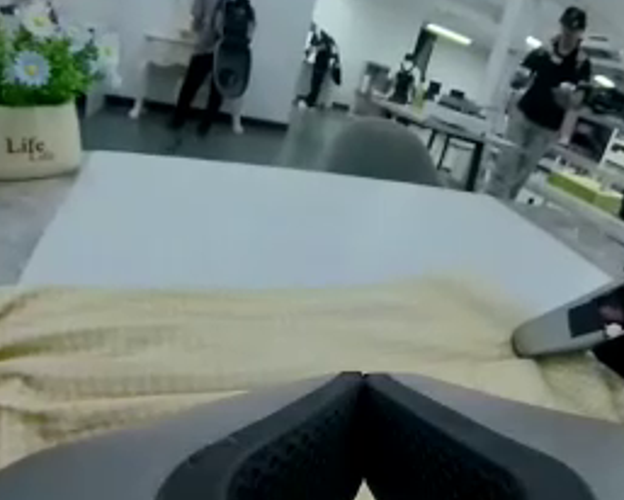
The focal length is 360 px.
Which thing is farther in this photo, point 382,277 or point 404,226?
point 404,226

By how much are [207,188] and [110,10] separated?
344.3 centimetres

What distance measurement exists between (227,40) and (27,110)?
8.792 ft

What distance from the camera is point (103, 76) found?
1.166ft

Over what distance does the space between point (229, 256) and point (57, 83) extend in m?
0.25

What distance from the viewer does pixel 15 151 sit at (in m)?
0.32

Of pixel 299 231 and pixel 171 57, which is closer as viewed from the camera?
pixel 299 231

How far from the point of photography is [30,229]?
286mm

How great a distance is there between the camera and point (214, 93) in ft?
9.69

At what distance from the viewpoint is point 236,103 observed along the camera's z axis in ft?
10.85

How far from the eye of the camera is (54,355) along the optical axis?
17.5 cm

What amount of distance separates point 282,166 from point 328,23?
3981 millimetres

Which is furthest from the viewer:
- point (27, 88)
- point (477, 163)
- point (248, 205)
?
point (477, 163)

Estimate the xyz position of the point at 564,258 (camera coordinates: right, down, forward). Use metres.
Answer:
(0.395, 0.024, 0.505)

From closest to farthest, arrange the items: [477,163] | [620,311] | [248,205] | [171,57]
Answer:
[620,311], [248,205], [477,163], [171,57]

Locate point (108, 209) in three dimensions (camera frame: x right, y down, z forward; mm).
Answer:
(-203, -35, 346)

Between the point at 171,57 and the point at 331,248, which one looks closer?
the point at 331,248

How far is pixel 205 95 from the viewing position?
3.27 meters

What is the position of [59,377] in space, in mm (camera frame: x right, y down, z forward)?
(-127, 67, 169)

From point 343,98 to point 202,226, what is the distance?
6398 millimetres

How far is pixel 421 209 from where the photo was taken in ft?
1.79

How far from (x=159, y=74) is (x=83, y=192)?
339.1 centimetres

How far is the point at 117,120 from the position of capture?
9.459ft
